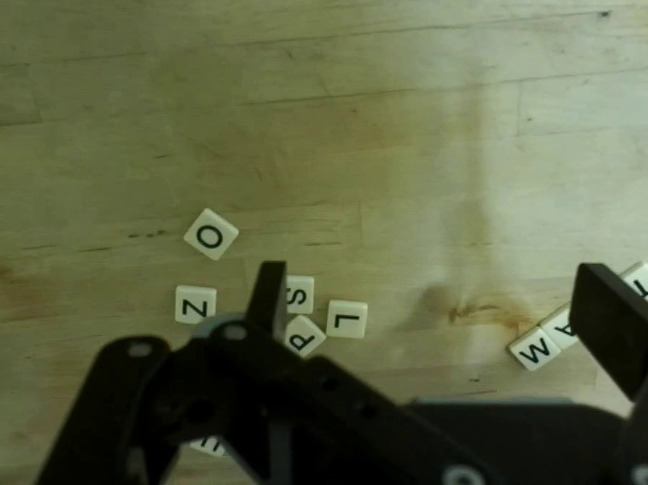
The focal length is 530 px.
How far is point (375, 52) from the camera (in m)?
0.21
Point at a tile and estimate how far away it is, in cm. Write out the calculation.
Pixel: (347, 315)
Endpoints: (327, 317), (366, 321)
Apparent size = √((366 - 327)² + (321 - 317)²) = 39 px
Real size ≈ 1.9 cm
Depth = focal length · real size / apparent size = 530 · 1.9 / 39 = 25.8 cm
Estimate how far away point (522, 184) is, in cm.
23.4
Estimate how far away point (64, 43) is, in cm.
21.2
